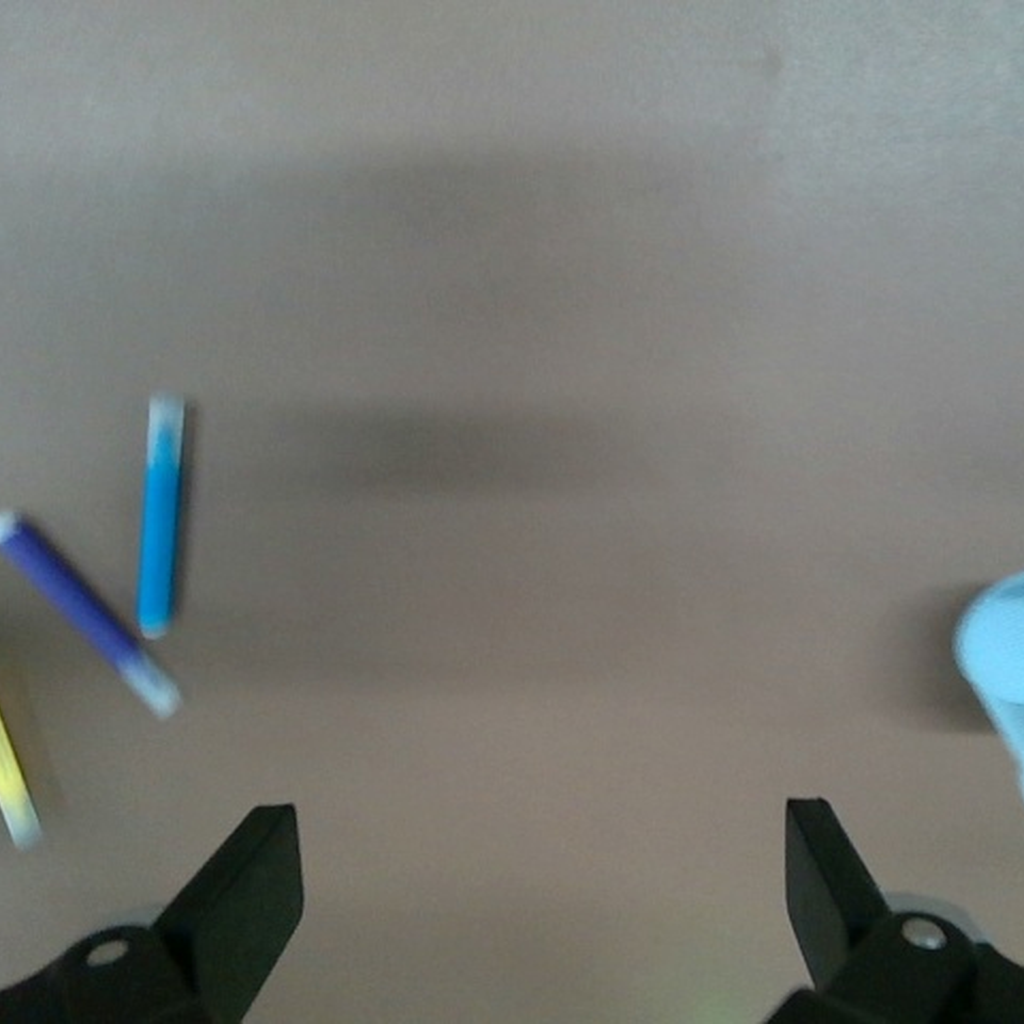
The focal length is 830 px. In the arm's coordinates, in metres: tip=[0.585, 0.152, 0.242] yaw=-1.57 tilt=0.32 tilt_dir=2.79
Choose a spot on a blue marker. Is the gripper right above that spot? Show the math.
Blue marker: at (18, 538)
Where the gripper would land: (627, 431)
Gap right in the image ≈ -0.316 m
Gap up in the image ≈ -0.060 m
Image right, in the arm's axes = (cos(yaw), sin(yaw)) = (cos(-1.57), sin(-1.57)) = (0.001, -1.000)
Image up, in the arm's axes = (-sin(yaw), cos(yaw)) = (1.000, 0.001)
Move = gap right * image right + gap up * image up = -0.316 * (0.001, -1.000) + (-0.060) * (1.000, 0.001) = (-0.060, 0.316) m
Goal = tip + move = (0.585, 0.152) + (-0.060, 0.316) = (0.525, 0.468) m
Length of the move = sqrt((-0.060)^2 + 0.316^2) = 0.322 m
Lined up (within 0.02 m)? 0.322 >= 0.02, so no
